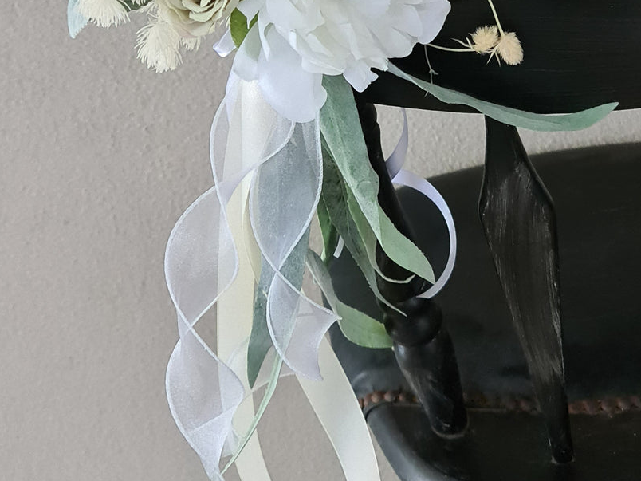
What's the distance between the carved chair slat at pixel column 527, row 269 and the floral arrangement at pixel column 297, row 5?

8.7 inches

